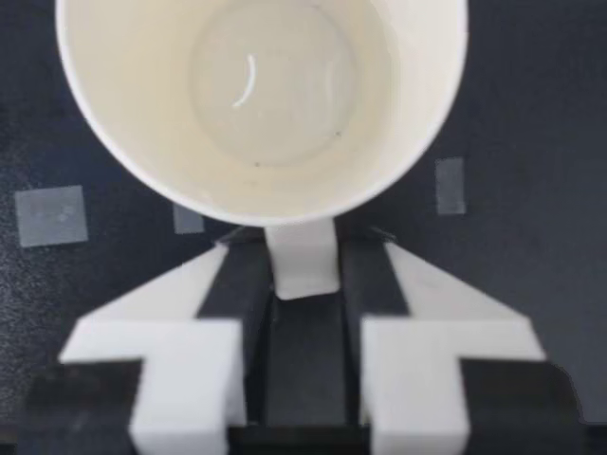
Input: What's the range from the camera to the point at (330, 345), in inches?
Output: 8.5 inches
Input: Report the depth value at the point at (597, 227). I need it in inches.
Output: 8.3 inches
Input: Compute the depth of the point at (562, 218) in camera coordinates. I need it in inches.
Output: 8.3 inches
Input: What's the distance from my viewpoint to the point at (453, 195), in inches?
Output: 8.2 inches
Input: What's the depth of the point at (578, 240) in this frame, in inches?
Output: 8.3 inches
Input: Could you estimate how far the point at (591, 162) is from the camera, in inches?
Output: 8.2 inches
